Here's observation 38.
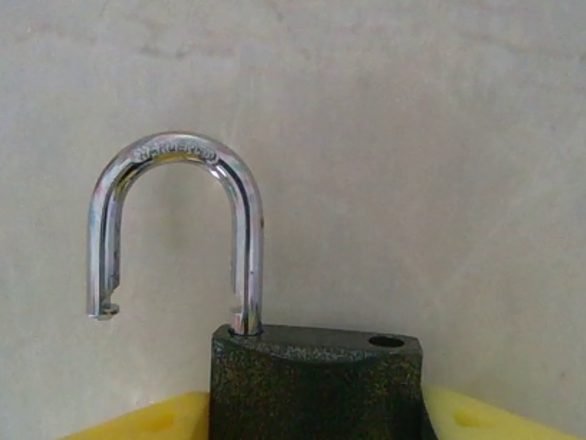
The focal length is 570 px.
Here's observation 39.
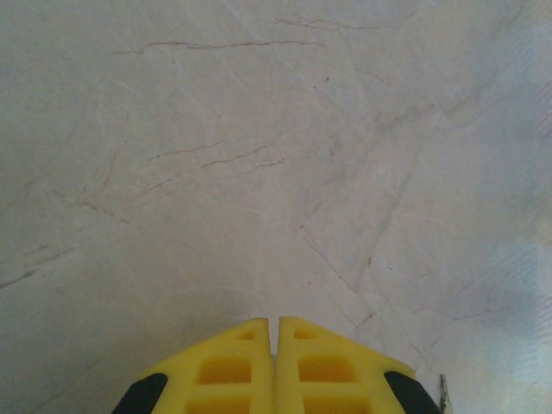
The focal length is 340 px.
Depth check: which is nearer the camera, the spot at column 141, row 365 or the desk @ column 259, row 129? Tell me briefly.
The spot at column 141, row 365 sits closer.
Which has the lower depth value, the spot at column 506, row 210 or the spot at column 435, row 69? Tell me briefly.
I'd say the spot at column 435, row 69.
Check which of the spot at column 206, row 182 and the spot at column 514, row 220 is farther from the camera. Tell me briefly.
The spot at column 514, row 220 is further.
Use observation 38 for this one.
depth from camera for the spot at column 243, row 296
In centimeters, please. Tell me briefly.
It's 8.7 cm away.
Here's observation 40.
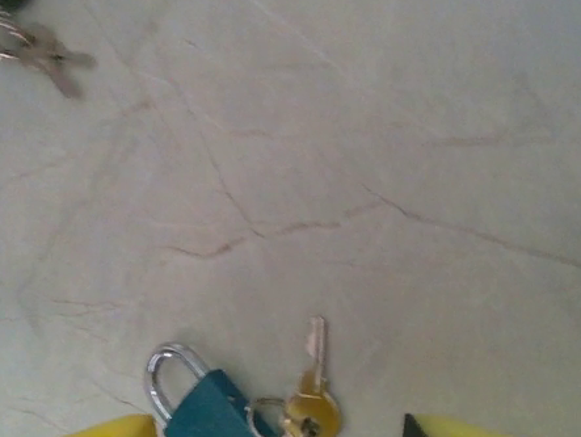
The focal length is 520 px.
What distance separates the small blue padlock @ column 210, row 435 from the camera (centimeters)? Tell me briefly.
Close to 12.3 cm.
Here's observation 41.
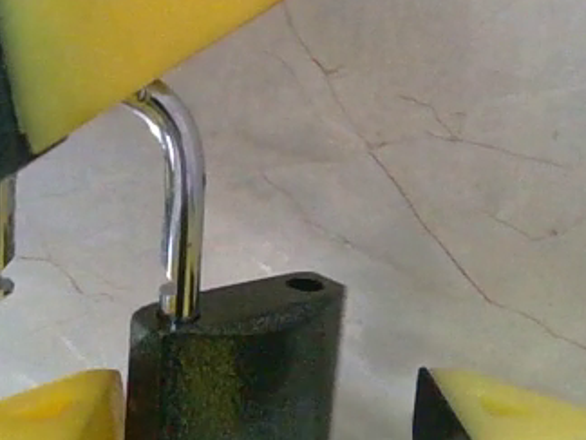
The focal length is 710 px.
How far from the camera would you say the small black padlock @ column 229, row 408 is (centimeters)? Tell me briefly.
The small black padlock @ column 229, row 408 sits about 8.5 cm away.
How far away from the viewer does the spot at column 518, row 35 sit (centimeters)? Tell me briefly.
I'd estimate 10.4 cm.
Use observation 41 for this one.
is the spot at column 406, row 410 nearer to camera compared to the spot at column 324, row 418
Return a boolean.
False
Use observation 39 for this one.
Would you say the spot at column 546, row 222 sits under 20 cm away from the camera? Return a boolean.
False
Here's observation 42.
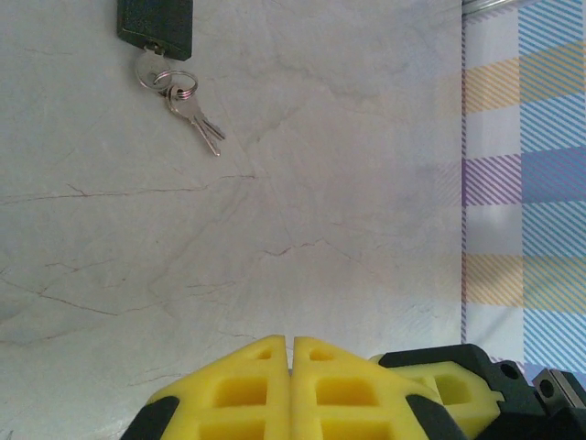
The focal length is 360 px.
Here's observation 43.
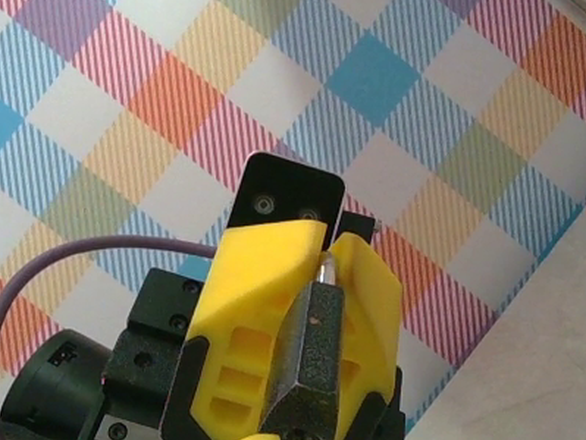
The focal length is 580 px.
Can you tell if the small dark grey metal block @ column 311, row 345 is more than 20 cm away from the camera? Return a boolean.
False
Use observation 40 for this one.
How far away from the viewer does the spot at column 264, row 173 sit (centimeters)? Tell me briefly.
The camera is 13.5 cm from the spot at column 264, row 173.
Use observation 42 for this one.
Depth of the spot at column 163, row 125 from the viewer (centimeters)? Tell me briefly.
The depth is 17.0 cm.
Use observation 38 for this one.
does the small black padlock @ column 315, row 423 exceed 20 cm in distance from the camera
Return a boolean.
False
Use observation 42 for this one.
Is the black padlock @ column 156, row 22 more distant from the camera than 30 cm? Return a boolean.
False
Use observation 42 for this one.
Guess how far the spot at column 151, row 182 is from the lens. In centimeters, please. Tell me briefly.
Approximately 16.4 cm.
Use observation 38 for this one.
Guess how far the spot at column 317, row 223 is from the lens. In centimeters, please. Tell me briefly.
Looks like 9.5 cm.
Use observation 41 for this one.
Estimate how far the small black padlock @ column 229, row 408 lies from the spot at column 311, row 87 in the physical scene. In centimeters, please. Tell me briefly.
It comes to 5.8 cm.
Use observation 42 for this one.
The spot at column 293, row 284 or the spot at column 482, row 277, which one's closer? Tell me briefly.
Pretty sure it's the spot at column 293, row 284.
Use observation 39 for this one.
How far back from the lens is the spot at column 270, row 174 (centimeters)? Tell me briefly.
It's roughly 10.8 cm from the lens.
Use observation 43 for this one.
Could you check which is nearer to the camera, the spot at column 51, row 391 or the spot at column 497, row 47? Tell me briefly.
The spot at column 51, row 391 is the nearer one.
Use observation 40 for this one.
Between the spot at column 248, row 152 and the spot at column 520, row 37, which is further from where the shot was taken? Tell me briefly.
My answer is the spot at column 248, row 152.
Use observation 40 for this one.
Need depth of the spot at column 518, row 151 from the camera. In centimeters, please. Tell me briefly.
Somewhere near 10.6 cm.
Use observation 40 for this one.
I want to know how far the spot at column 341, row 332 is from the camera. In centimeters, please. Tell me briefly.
12.1 cm or so.
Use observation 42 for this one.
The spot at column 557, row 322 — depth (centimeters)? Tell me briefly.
56.0 cm from the camera.
